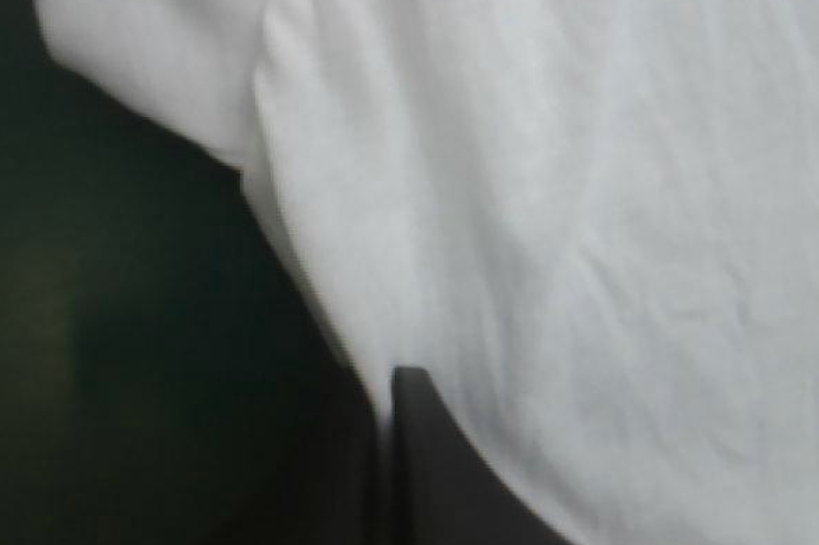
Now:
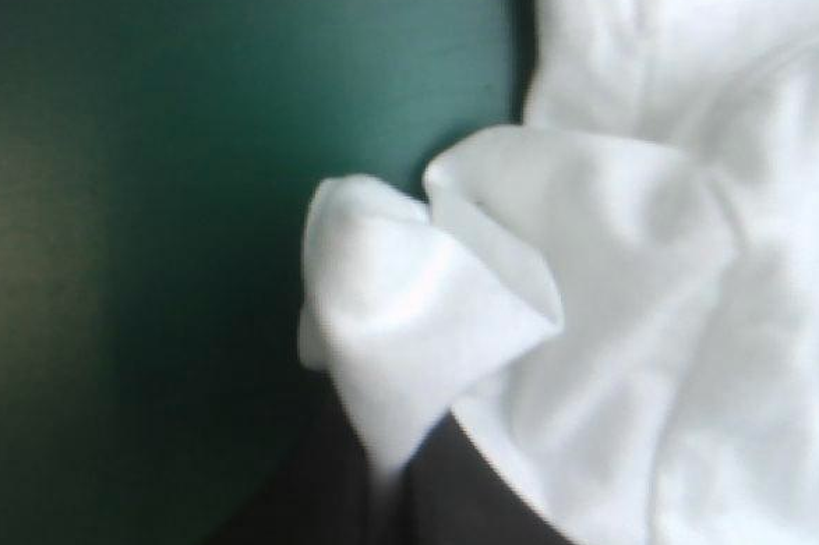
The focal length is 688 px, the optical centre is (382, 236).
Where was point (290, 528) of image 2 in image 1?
on the gripper
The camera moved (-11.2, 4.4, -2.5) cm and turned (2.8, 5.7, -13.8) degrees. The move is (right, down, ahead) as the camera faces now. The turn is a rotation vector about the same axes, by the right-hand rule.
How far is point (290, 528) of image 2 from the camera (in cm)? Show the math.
Match in image 1: it moves with the camera, so can't triangulate
Depth by eye ≈ 7.1 cm
